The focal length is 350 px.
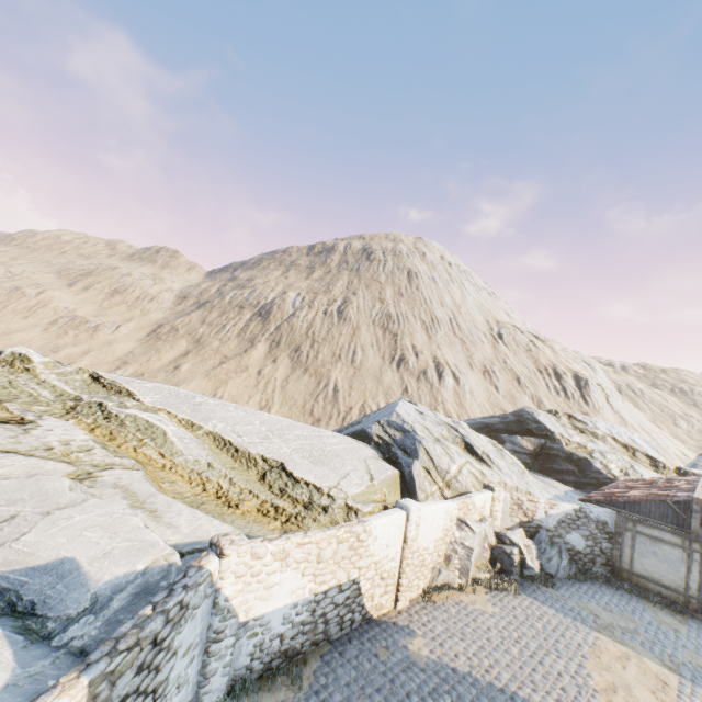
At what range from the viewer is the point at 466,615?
11.5m

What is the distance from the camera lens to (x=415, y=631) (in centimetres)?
1039

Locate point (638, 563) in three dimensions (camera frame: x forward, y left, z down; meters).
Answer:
(15.18, -12.45, 9.18)

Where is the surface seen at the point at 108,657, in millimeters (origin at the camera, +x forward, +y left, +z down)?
(4602, 3185, 4019)

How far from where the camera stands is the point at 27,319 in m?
54.8

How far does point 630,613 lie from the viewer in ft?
43.3

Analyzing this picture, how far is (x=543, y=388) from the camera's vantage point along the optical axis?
2148 inches

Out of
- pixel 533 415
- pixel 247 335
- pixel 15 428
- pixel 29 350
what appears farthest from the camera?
pixel 247 335

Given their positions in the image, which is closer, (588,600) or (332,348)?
(588,600)

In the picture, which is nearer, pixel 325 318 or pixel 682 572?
pixel 682 572

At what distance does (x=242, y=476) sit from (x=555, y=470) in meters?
25.3

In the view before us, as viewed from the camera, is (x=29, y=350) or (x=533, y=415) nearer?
(x=29, y=350)

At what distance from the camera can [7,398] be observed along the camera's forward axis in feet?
35.6

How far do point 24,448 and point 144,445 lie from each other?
9.69 feet

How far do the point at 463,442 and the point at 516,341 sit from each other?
51.6 meters

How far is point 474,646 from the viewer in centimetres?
1014

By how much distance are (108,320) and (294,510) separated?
208 feet

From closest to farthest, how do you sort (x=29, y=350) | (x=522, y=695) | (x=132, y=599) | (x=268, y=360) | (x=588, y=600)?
(x=132, y=599) → (x=522, y=695) → (x=29, y=350) → (x=588, y=600) → (x=268, y=360)

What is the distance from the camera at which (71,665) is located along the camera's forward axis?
200 inches

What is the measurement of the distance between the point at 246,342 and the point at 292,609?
4990cm

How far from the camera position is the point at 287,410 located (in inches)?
1678

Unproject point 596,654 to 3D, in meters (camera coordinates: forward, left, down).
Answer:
(10.63, -7.43, 9.19)

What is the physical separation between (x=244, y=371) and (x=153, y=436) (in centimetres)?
3744
